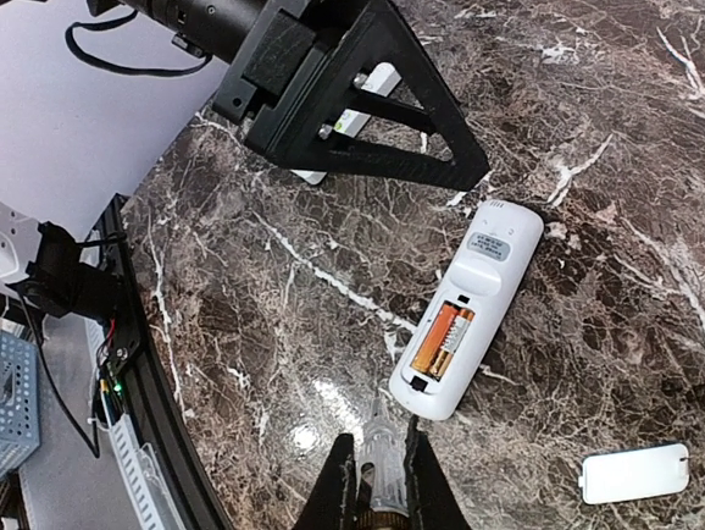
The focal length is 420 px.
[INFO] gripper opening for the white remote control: 43mm
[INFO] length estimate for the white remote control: 140mm
